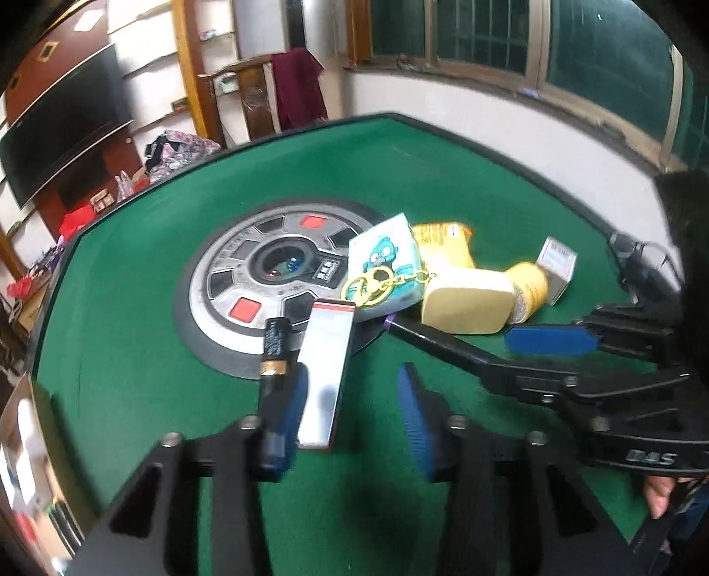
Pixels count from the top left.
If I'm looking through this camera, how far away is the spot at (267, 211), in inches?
12 inches
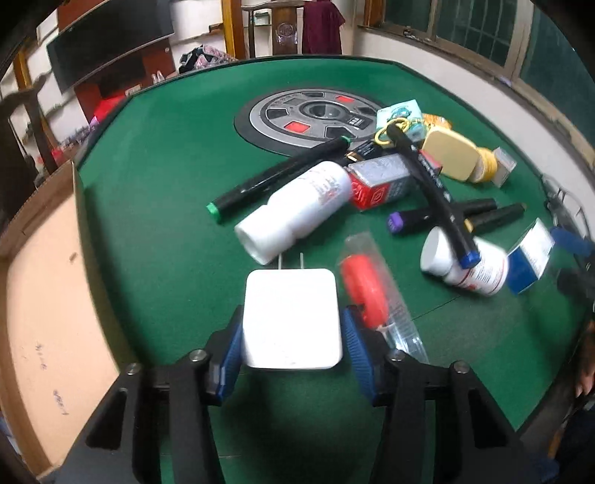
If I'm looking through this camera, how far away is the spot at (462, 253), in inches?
4 inches
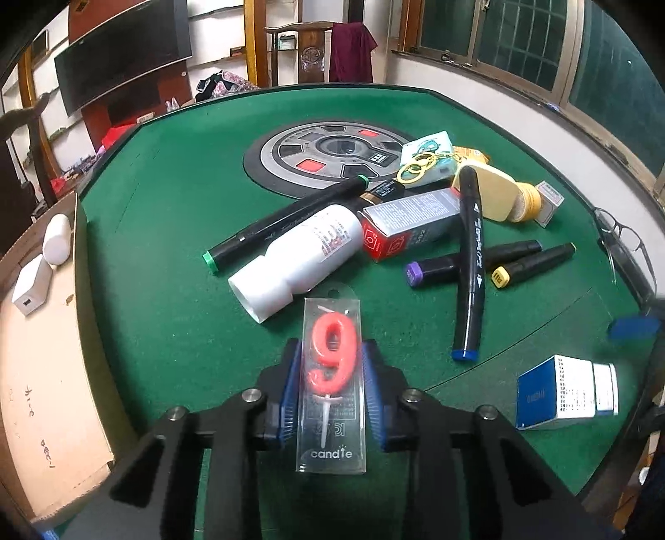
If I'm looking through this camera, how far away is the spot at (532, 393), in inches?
4 inches
